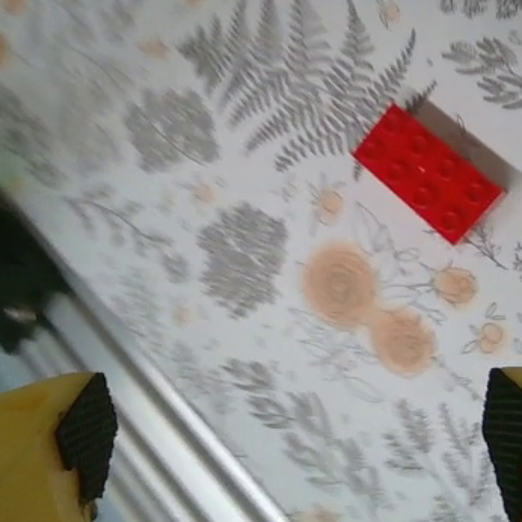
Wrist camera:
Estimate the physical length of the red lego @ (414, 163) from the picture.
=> 6.2 cm
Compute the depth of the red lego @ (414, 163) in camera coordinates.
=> 26.2 cm
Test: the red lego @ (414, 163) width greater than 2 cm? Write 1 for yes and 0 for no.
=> 1
